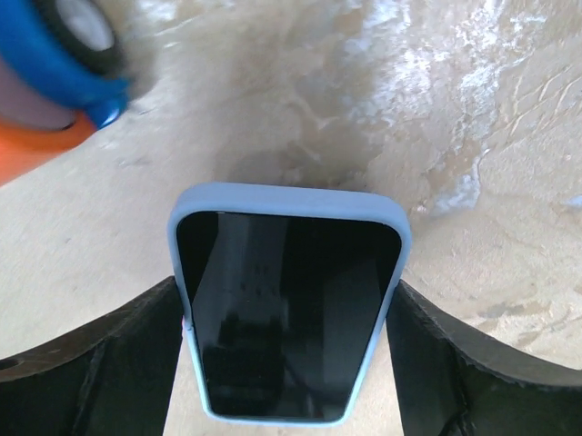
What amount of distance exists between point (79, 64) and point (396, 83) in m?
0.088

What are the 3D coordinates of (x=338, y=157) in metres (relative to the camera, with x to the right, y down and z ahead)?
(0.017, -0.021, 0.135)

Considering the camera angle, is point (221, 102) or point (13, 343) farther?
point (13, 343)

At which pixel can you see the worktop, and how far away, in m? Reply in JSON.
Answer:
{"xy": [507, 136], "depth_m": 0.129}

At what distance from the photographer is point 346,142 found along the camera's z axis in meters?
0.132

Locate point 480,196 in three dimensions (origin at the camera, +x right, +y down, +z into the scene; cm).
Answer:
(7.1, -0.8, 14.2)

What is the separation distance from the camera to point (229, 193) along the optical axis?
4.43 inches

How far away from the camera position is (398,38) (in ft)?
0.373

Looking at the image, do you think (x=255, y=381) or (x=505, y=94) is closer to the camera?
(x=505, y=94)

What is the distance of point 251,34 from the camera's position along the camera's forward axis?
0.375ft

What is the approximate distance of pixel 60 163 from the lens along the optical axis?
138 millimetres

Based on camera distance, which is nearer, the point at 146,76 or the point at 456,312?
the point at 146,76

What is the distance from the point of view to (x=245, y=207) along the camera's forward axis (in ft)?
0.359

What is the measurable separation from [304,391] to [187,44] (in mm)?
140

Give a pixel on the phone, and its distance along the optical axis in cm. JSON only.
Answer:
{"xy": [284, 310], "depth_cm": 13.7}

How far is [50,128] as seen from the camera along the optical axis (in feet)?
0.312

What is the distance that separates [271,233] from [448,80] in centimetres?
7.3

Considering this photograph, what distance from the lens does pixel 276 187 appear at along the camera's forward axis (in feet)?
0.378

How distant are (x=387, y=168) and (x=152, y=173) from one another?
83 millimetres
